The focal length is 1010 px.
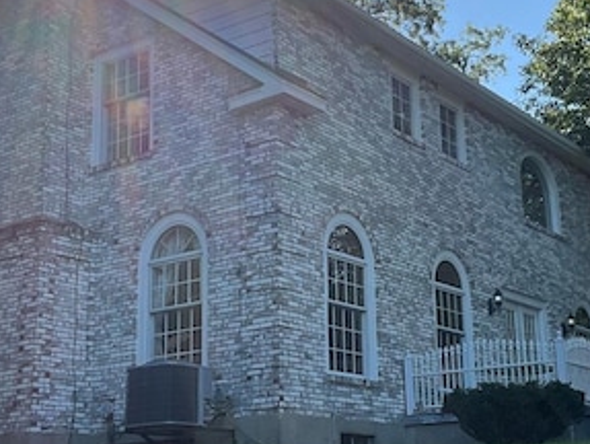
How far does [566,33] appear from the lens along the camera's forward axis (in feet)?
74.5

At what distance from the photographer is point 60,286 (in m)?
13.6

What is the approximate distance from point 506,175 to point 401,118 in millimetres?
3187

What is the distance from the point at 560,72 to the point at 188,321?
41.0 feet

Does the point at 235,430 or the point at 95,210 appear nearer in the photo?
the point at 235,430

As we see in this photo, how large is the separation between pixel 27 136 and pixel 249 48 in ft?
11.5

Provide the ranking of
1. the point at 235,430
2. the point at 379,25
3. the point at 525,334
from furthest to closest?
the point at 525,334
the point at 379,25
the point at 235,430

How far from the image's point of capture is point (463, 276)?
15744mm

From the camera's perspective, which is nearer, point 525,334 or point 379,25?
point 379,25

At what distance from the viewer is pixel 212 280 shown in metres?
12.8

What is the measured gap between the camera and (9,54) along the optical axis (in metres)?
15.2

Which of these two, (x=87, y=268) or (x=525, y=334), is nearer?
(x=87, y=268)

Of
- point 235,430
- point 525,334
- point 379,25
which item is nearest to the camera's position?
point 235,430

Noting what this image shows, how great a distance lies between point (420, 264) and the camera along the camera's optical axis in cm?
1478

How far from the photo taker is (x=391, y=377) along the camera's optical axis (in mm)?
13562

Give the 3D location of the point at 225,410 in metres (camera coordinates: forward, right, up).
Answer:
(12.14, -0.82, -2.23)

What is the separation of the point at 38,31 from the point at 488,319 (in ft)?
26.7

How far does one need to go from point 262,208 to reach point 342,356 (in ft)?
7.39

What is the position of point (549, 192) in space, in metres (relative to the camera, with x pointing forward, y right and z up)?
(19.36, 4.94, 0.58)

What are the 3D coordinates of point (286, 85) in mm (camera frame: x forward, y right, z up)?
(12423, -95, 1675)

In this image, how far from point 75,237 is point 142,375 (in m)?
2.78

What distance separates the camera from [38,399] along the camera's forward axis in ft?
42.7

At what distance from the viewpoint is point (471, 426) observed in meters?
12.4
